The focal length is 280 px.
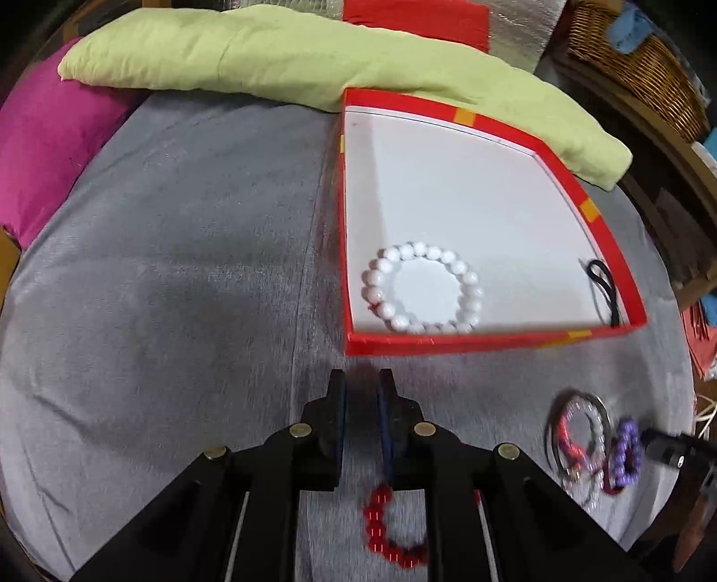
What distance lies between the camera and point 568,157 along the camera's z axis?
26.8cm

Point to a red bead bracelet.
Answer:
[390, 533]

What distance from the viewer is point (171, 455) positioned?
3.80 inches

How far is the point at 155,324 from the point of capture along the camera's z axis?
12.4cm

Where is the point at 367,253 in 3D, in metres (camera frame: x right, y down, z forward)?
(0.005, -0.031, 0.156)

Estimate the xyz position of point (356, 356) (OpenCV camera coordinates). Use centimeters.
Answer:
(-0.1, 2.4, 13.3)

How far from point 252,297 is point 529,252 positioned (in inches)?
7.63

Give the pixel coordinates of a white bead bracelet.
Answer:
(421, 289)

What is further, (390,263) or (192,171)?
(192,171)

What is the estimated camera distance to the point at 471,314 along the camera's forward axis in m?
0.146

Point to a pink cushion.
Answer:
(41,148)

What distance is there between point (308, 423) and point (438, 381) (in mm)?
75

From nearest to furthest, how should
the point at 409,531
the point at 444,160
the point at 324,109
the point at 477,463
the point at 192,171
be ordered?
the point at 477,463 → the point at 409,531 → the point at 192,171 → the point at 444,160 → the point at 324,109

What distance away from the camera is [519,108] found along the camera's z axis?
0.249 m

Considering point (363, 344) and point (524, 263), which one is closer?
point (363, 344)

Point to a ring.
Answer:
(605,287)

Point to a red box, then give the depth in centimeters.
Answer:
(489, 344), 12.9 centimeters

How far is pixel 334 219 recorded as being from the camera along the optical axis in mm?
173

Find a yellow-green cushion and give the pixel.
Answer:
(278,58)

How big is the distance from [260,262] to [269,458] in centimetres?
11.4

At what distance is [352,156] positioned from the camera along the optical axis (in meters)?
0.199

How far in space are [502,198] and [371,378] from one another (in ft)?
0.624

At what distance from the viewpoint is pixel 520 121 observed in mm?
242
